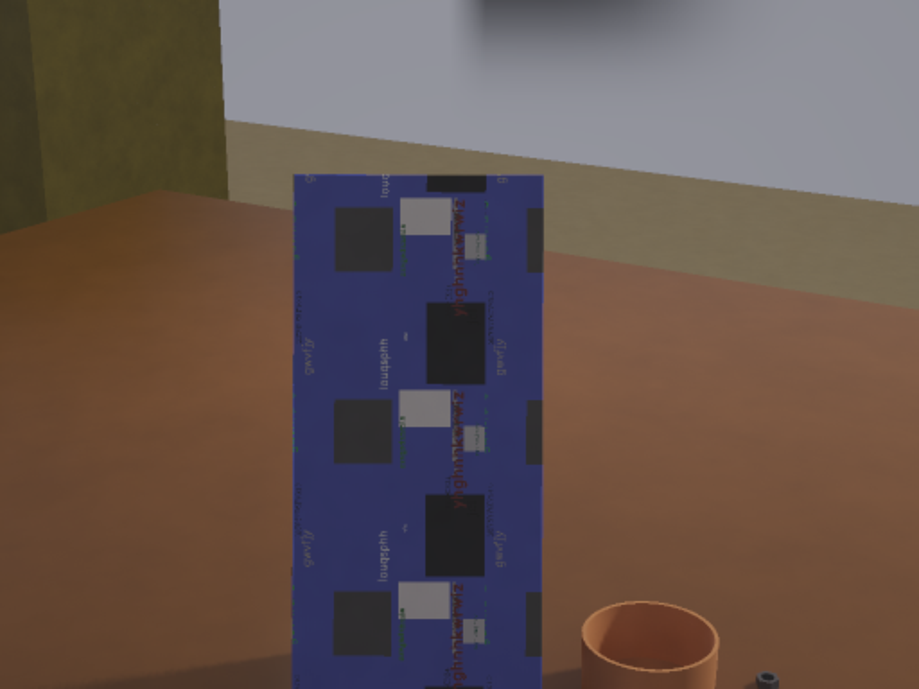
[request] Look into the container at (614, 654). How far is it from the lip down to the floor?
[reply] 30 millimetres.
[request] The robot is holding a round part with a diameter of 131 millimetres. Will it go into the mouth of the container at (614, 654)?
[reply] No.
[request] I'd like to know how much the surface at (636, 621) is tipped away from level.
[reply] 89 deg.
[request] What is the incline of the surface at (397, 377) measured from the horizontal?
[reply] 71 deg.
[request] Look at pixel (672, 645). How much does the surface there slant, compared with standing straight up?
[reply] 2 deg.
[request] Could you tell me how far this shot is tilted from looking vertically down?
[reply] 71 deg.
